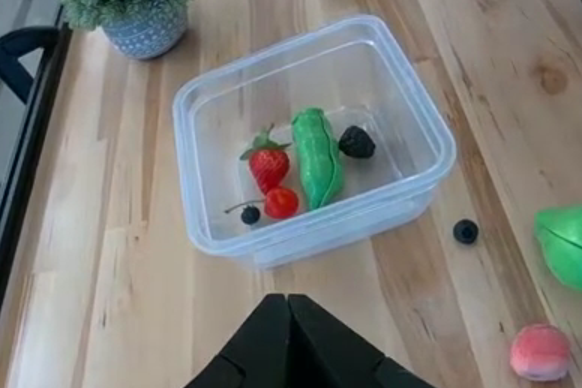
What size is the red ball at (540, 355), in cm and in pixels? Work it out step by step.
True span ≈ 2.8 cm
Endpoints: (540, 325), (540, 381)
Span in the image = 381 - 325 = 56 px
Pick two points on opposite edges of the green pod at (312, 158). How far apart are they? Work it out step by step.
True span ≈ 3.0 cm
Endpoints: (298, 161), (338, 153)
Span in the image = √((338 - 298)² + (161 - 153)²) = 41 px
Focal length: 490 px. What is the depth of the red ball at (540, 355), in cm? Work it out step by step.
Depth = focal length · true span / span in the image = 490 · 2.8 / 56 = 24.5 cm
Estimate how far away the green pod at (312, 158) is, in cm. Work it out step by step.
Depth = focal length · true span / span in the image = 490 · 3.0 / 41 = 35.9 cm
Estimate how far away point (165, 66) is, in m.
0.519
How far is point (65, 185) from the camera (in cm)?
47.1
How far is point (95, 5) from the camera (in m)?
0.455
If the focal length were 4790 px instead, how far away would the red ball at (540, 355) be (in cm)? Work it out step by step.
Depth = focal length · true span / span in the image = 4790 · 2.8 / 56 = 239.5 cm
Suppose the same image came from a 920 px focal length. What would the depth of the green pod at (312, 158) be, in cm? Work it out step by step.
Depth = focal length · true span / span in the image = 920 · 3.0 / 41 = 67.3 cm
